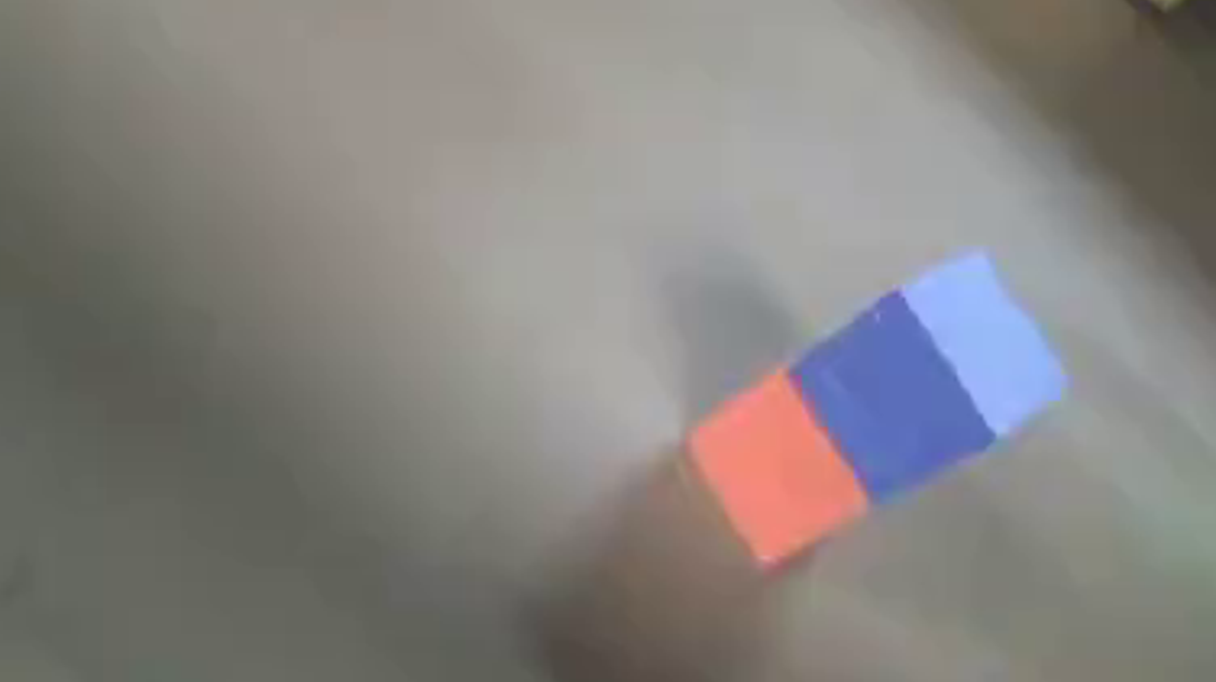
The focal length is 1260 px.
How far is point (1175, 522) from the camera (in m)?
0.696
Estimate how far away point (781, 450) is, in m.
0.482
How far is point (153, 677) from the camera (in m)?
0.343
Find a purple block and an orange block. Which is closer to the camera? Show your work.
Purple block: pixel (994, 347), depth ≈ 43.9 cm
Orange block: pixel (764, 457), depth ≈ 48.9 cm
Depths: 43.9 < 48.9
Closer to the camera: purple block
